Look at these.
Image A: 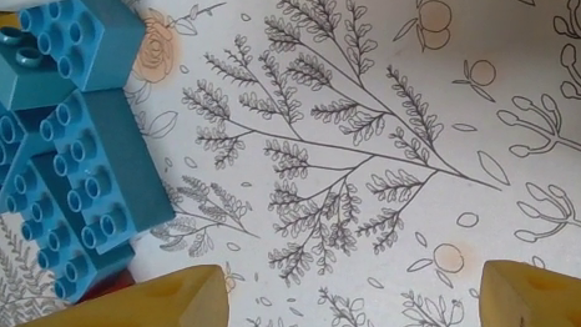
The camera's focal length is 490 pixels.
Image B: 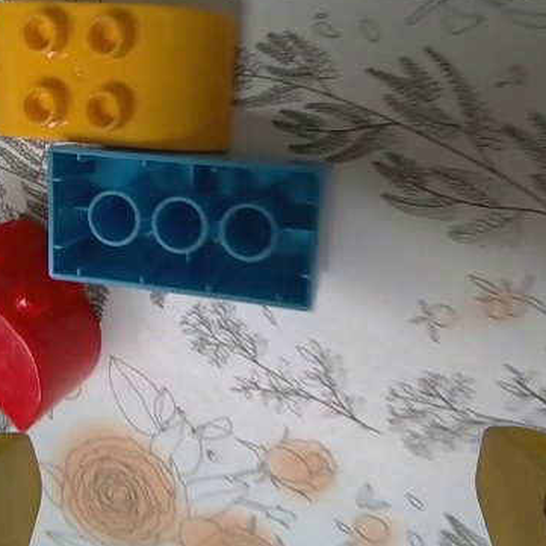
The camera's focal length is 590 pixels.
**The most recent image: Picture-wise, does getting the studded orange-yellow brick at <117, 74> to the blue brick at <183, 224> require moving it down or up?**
down

